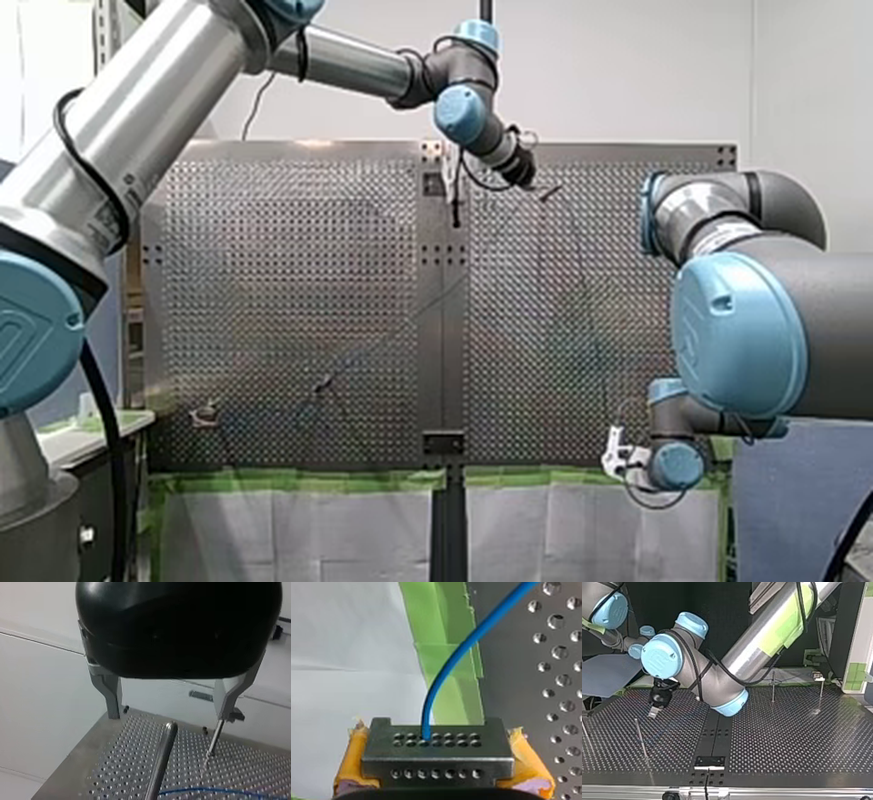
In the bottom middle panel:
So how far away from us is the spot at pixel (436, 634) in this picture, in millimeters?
around 261 millimeters
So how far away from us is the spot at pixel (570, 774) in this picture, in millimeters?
around 298 millimeters
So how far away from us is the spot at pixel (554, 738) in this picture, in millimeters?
around 285 millimeters
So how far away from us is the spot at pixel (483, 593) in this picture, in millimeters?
around 230 millimeters
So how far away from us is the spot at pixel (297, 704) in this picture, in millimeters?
around 393 millimeters
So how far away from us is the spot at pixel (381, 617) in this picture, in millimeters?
around 272 millimeters
